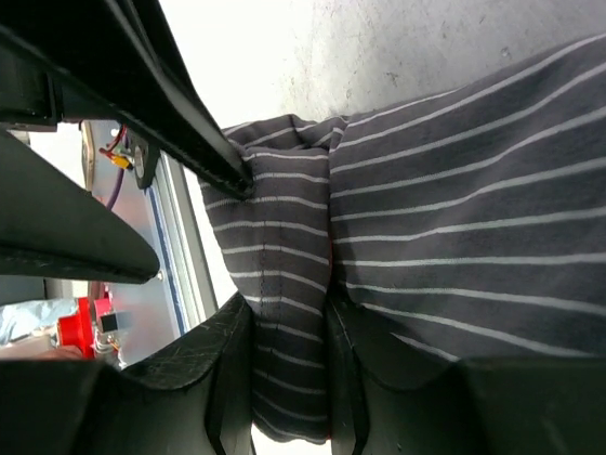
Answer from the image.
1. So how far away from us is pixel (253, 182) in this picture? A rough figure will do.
Maybe 121 mm.
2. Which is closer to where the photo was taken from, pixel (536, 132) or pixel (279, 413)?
Pixel (536, 132) is the nearer one.
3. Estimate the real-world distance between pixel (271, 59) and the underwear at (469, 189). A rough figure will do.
Around 113 mm.
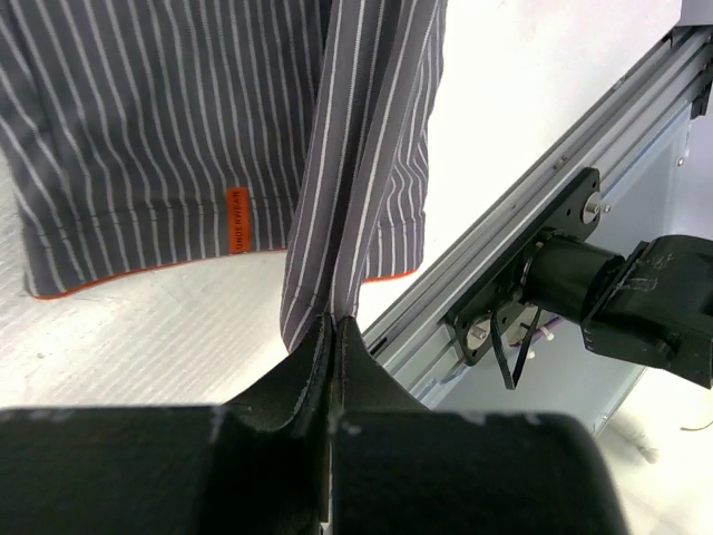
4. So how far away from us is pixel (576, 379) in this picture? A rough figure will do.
Maybe 560 mm.
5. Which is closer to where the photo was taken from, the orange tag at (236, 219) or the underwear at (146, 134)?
The underwear is the nearer one.
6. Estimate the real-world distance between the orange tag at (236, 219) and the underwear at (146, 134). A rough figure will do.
Around 50 mm.
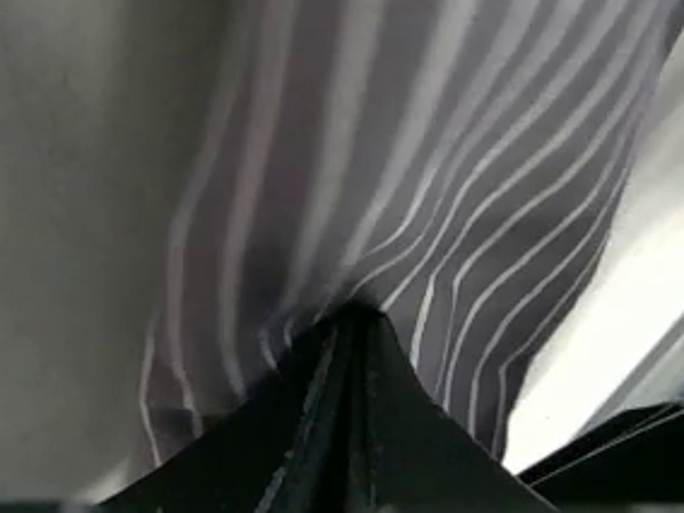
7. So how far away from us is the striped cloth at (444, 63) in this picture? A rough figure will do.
Maybe 108 mm.
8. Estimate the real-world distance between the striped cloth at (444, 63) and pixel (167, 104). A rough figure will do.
Around 31 mm.
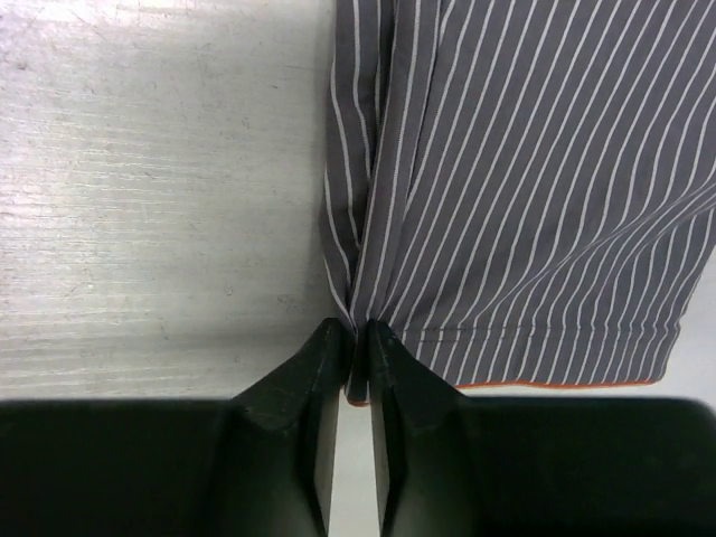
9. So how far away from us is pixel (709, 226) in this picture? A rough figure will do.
Maybe 175 mm.
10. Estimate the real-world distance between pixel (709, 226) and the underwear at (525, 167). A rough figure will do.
Around 95 mm.
